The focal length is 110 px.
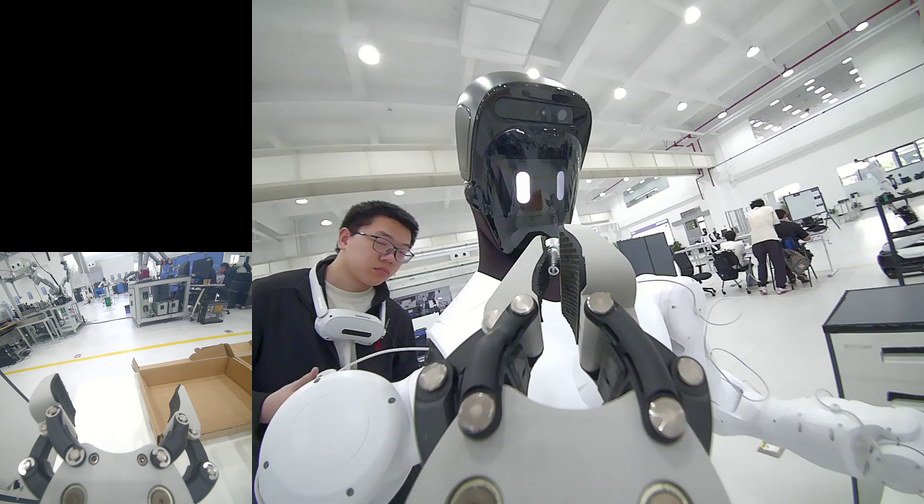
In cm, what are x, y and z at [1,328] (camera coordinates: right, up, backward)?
(-321.8, 128.8, -252.9)

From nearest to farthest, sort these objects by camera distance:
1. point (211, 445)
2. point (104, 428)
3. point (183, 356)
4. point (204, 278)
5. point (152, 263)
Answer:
point (211, 445) < point (104, 428) < point (183, 356) < point (204, 278) < point (152, 263)

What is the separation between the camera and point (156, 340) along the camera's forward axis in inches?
88.80

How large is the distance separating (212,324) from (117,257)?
17.733 feet

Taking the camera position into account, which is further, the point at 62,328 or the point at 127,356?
the point at 62,328

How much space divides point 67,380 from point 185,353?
6.134 ft

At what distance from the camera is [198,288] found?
8.413 ft

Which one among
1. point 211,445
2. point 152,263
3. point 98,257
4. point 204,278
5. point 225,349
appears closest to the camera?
point 211,445

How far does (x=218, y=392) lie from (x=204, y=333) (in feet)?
7.977

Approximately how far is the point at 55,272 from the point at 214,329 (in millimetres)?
5866

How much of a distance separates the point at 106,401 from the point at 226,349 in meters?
0.462

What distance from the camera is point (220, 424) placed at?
0.931ft

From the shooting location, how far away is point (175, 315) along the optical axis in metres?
2.860

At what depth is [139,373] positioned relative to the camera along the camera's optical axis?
39.1 centimetres

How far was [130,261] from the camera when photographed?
4951 millimetres

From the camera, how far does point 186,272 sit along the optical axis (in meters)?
2.482

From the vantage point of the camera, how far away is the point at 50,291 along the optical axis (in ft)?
8.863

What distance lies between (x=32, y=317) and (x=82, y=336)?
4.858ft

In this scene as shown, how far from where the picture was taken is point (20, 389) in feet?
5.417

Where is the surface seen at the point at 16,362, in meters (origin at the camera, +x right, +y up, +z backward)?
(-2.611, 0.374, -2.463)

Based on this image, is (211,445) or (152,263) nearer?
(211,445)

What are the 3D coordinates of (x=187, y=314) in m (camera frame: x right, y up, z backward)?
(1.584, 1.651, -2.989)

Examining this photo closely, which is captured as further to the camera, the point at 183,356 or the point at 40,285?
the point at 40,285
